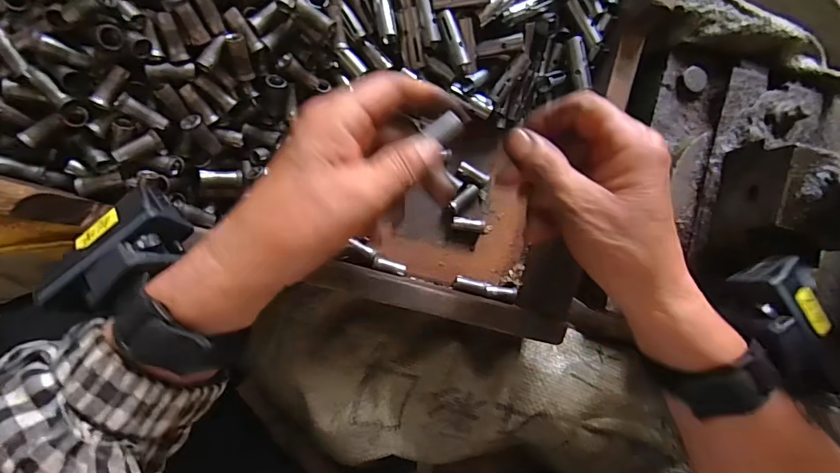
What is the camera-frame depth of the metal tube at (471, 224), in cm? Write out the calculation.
Edges: (451, 222), (486, 228)
True size parallel to the image plane: about 2.7 cm
Size in the image = sqrt((486 - 451)^2 + (228 - 222)^2) = 36 px
Focal length: about 450 px
Distance from the camera = focal length * true size / size in the image = 450 * 2.7 / 36 = 33.8 cm
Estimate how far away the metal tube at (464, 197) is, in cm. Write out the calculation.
Edges: (451, 211), (477, 186)
True size parallel to the image plane: about 2.7 cm
Size in the image = sqrt((477 - 451)^2 + (211 - 186)^2) = 36 px
Distance from the camera = focal length * true size / size in the image = 450 * 2.7 / 36 = 33.8 cm
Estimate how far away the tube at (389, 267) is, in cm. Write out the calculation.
Edges: (373, 261), (406, 271)
True size parallel to the image plane: about 2.6 cm
Size in the image = sqrt((406 - 373)^2 + (271 - 261)^2) = 34 px
Distance from the camera = focal length * true size / size in the image = 450 * 2.6 / 34 = 34.4 cm
